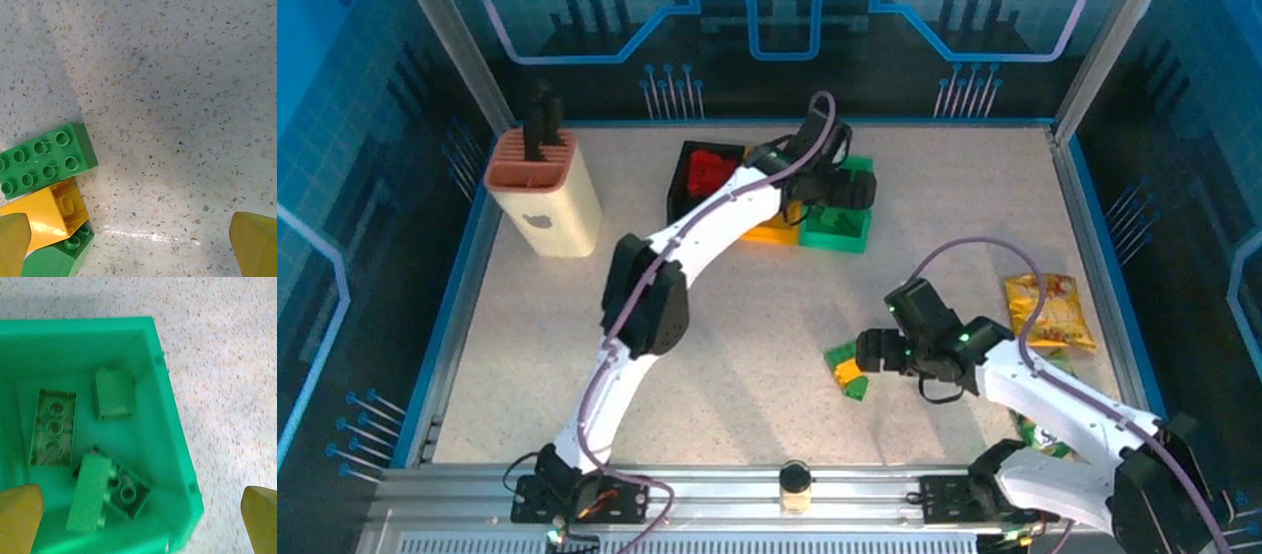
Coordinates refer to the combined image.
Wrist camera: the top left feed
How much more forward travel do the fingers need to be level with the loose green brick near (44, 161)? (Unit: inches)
about 2.1 inches

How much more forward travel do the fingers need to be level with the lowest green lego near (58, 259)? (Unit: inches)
about 0.7 inches

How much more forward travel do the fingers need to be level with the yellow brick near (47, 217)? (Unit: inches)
about 1.1 inches

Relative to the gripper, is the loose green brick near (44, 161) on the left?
yes

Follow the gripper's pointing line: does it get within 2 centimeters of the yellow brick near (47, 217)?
no

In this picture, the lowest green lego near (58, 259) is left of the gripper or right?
left

